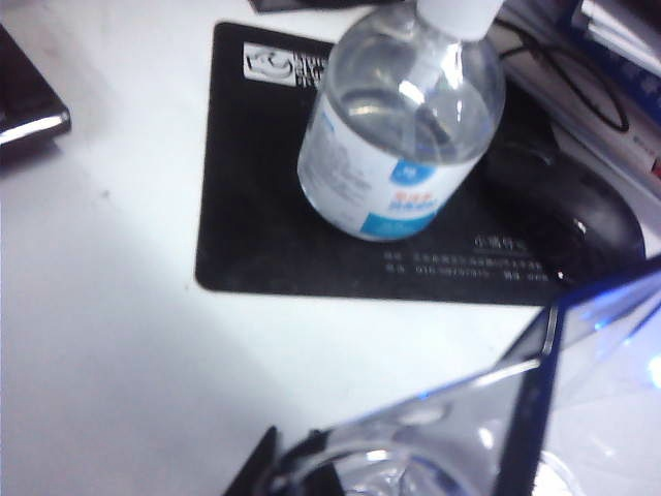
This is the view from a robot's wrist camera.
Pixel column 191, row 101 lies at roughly 28 cm from the camera.
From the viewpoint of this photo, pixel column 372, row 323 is 23 cm away.
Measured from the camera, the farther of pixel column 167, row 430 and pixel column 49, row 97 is pixel column 49, row 97.
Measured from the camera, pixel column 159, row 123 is 26 cm away.
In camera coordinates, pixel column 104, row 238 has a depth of 21 cm.
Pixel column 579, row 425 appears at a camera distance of 20 cm.
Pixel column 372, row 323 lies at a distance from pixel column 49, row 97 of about 18 cm.
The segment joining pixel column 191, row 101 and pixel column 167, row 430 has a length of 18 cm.
